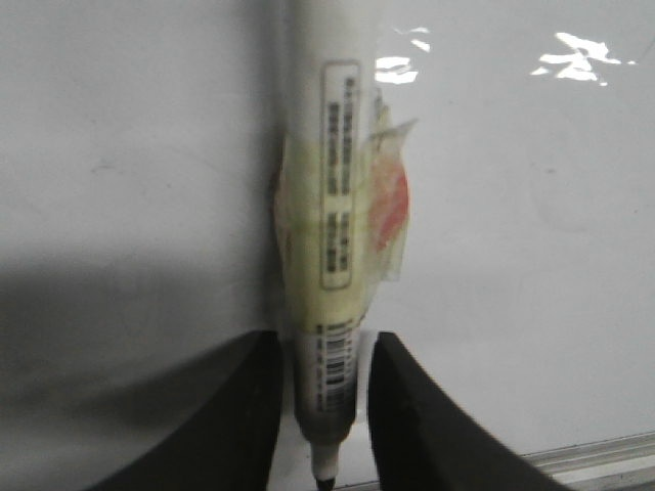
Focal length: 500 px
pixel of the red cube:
Not in frame
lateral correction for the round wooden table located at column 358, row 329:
Not in frame
white marker position in the image:
column 333, row 205
